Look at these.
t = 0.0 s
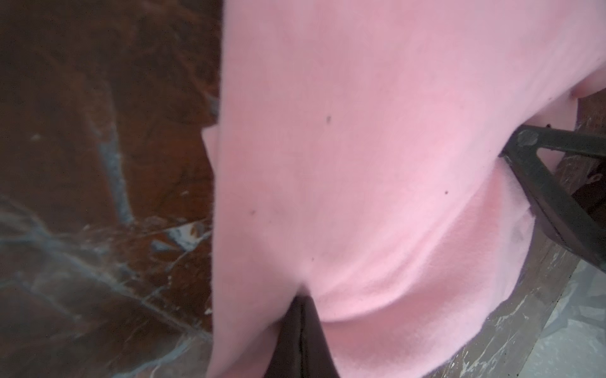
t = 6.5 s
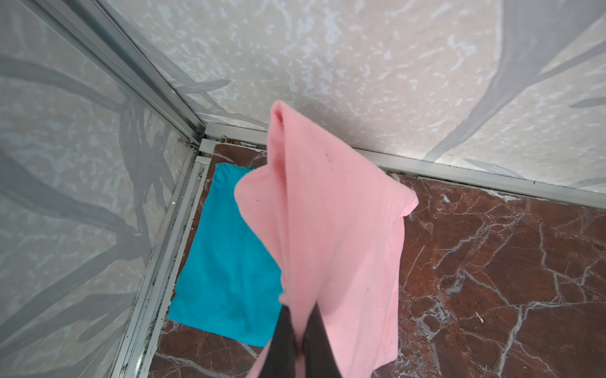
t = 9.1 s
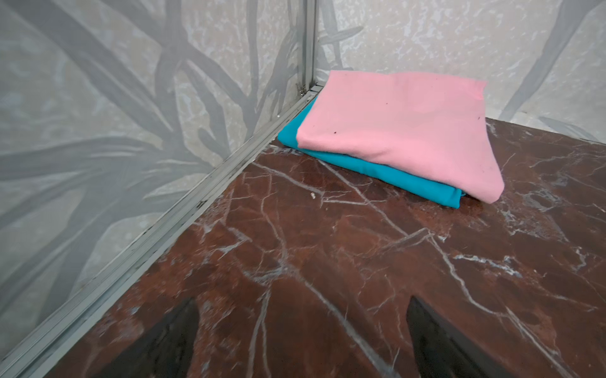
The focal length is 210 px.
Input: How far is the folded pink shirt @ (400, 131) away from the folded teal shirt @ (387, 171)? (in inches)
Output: 1.9 in
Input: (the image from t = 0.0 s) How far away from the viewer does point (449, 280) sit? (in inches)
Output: 4.6 in
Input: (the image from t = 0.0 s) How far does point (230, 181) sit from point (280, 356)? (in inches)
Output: 2.1 in
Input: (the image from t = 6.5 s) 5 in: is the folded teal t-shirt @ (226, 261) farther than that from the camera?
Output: yep
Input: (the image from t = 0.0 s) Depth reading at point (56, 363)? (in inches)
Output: 2.6 in
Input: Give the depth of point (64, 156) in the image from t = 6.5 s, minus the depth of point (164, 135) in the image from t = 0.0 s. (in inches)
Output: 6.0 in
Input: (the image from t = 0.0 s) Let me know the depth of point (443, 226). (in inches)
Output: 4.4 in
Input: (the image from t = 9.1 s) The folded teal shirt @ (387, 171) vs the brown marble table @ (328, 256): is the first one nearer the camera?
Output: nope
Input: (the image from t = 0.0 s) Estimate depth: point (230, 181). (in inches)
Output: 2.9 in
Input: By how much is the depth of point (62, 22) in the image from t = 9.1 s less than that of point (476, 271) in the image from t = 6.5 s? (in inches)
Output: 4.5 in
